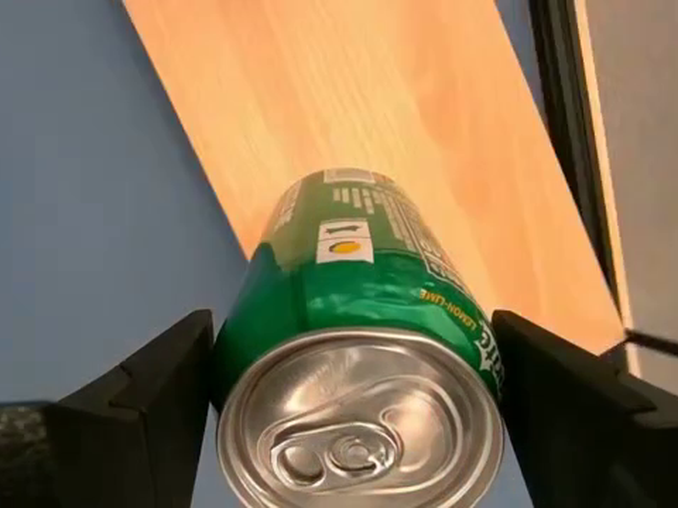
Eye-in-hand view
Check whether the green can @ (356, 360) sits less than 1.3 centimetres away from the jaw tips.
no
